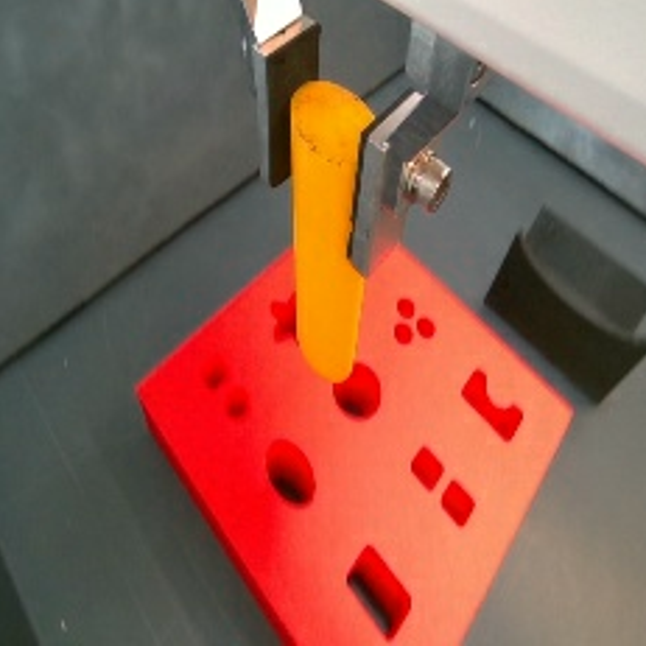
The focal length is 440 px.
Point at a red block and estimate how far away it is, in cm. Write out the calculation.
Location: (381, 504)
Edges: (241, 570), (485, 327)
Apparent size = √((485 − 241)² + (570 − 327)²) = 344 px
True size ≈ 23.0 cm
Distance from the camera = focal length × true size / apparent size = 440 × 23.0 / 344 = 29.4 cm
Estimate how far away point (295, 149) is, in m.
0.142
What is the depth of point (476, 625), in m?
0.296
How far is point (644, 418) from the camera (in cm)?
38.3
